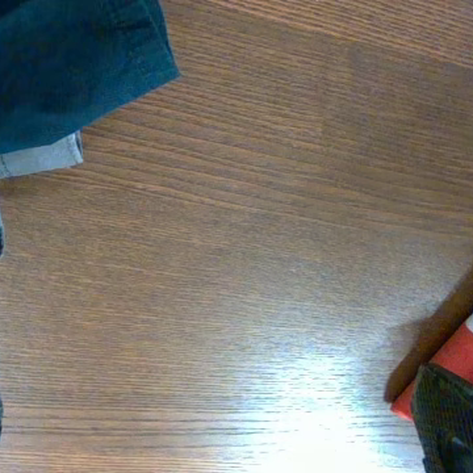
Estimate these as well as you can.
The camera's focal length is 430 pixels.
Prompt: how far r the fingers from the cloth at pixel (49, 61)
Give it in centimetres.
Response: 12.7 cm from the fingertips.

